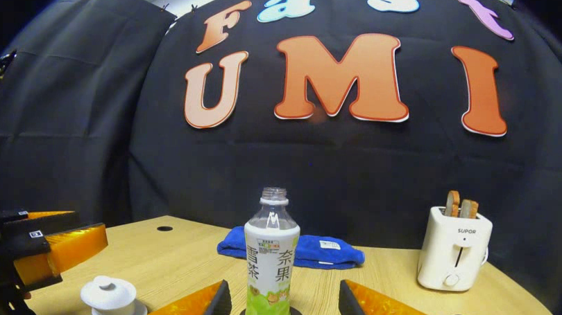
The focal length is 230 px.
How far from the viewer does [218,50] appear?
2.580ft

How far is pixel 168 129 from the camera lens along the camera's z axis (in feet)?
2.653

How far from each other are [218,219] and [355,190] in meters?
0.435

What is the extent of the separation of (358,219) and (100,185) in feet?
3.217

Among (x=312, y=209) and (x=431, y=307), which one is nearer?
(x=431, y=307)

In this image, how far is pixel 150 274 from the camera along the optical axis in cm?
31.5

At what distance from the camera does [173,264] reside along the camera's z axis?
371 millimetres

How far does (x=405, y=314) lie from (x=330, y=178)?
18.89 inches

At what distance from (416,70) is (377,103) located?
0.169 metres

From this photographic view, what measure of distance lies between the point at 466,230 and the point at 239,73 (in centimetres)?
77.0

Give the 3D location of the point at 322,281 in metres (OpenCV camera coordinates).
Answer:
(0.079, 0.255, 0.344)

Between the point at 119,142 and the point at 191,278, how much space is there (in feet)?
2.793

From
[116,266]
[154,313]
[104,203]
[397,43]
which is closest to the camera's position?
[154,313]

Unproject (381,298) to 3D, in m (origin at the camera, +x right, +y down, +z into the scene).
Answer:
(0.059, 0.090, 0.094)

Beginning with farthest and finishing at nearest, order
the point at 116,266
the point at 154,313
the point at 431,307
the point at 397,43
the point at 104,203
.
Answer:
the point at 104,203
the point at 397,43
the point at 116,266
the point at 431,307
the point at 154,313

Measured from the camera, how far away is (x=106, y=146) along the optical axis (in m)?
0.767

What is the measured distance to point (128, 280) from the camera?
275 mm

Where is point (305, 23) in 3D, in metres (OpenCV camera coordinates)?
(0.082, -0.538, 0.642)

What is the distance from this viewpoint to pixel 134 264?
34.3 cm

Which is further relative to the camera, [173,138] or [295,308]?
[173,138]

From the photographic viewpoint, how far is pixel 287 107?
0.600m

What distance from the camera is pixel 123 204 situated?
0.819 m

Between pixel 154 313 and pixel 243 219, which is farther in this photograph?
pixel 243 219
